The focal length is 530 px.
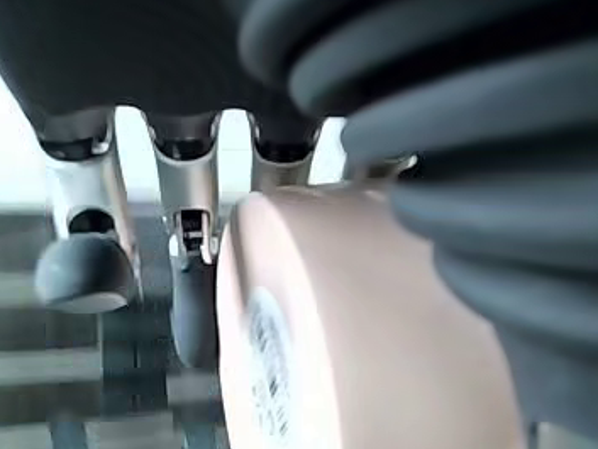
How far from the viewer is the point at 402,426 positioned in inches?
3.16

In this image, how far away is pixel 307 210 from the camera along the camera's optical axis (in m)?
0.10

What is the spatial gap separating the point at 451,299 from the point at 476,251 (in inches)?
0.88

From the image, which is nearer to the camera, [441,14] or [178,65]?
[441,14]

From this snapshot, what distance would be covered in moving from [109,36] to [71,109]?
0.068ft

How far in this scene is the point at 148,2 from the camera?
0.225 ft

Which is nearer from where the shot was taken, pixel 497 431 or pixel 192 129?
pixel 497 431

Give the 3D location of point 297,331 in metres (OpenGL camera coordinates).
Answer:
(0.000, -0.019, -0.094)

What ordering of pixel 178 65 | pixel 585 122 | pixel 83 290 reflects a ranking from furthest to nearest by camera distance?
pixel 83 290 → pixel 178 65 → pixel 585 122

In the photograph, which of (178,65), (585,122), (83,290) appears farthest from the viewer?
(83,290)

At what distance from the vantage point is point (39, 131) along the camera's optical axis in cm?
11.1

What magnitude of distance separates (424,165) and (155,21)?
3.9cm

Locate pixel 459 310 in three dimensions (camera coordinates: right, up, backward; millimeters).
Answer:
(26, -14, -88)

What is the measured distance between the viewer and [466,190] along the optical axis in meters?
0.07

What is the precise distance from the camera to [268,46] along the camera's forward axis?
0.223 feet

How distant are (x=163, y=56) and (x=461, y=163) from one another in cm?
4.3

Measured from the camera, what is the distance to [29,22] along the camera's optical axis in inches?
2.82

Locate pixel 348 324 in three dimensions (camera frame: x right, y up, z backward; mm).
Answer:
(8, -16, -85)

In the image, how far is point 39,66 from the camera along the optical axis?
0.08m

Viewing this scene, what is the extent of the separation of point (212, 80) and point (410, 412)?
0.195 ft

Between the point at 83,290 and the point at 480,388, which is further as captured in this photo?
the point at 83,290

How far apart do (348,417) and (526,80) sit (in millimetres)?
51

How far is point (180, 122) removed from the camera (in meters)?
0.14
